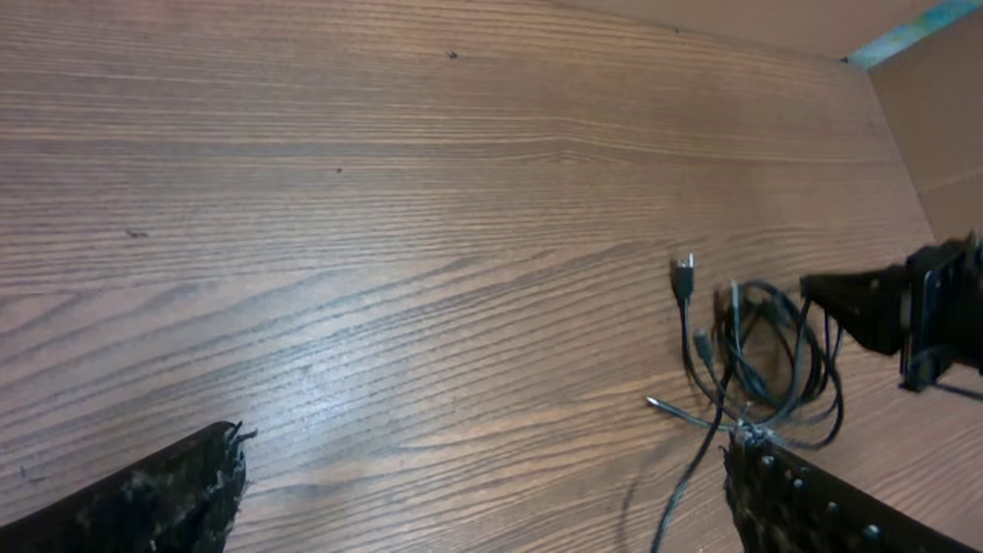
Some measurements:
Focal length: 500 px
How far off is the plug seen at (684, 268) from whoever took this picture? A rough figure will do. 19 in
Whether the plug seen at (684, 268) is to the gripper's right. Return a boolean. True
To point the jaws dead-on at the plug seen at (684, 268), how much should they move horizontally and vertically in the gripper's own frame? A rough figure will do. 7 in to the right / 5 in down
